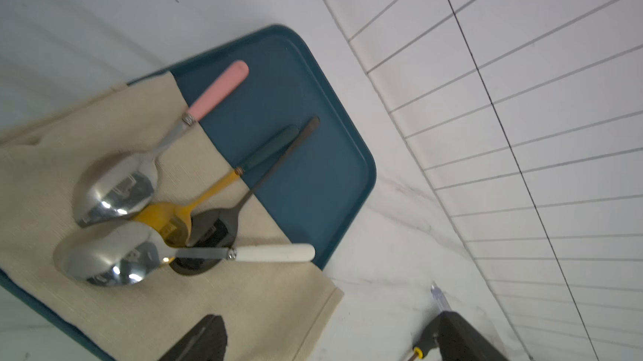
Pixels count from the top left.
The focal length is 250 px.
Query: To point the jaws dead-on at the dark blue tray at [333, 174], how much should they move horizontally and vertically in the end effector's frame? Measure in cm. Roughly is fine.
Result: 2 centimeters right; 6 centimeters down.
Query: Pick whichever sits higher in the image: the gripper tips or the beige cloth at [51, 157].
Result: The beige cloth at [51, 157].
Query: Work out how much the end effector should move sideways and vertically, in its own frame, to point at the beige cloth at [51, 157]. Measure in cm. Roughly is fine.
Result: 17 centimeters left; 3 centimeters up.
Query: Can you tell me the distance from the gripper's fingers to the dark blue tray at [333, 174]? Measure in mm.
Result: Approx. 256 millimeters.
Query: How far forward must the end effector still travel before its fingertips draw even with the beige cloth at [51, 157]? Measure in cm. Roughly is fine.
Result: Approx. 9 centimeters.
